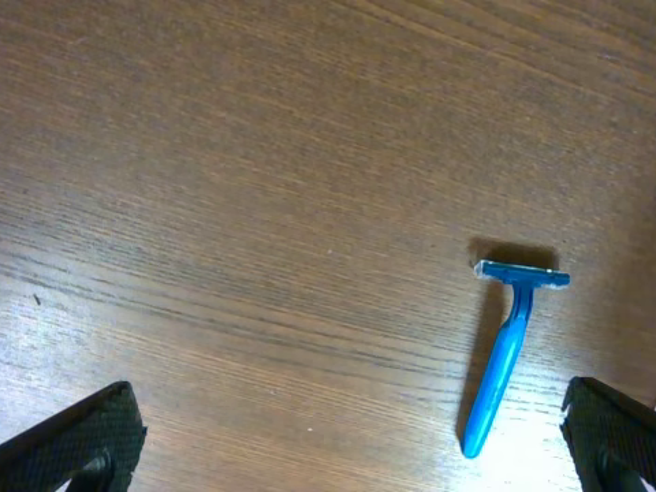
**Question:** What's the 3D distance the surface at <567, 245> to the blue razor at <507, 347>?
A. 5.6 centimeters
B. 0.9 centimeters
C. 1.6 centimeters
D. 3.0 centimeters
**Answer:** A

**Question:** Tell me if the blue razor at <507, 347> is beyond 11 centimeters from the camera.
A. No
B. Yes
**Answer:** B

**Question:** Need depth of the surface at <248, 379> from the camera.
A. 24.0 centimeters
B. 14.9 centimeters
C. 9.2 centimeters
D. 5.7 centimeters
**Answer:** A

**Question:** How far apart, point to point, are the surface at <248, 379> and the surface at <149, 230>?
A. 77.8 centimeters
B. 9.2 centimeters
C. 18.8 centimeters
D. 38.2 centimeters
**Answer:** B

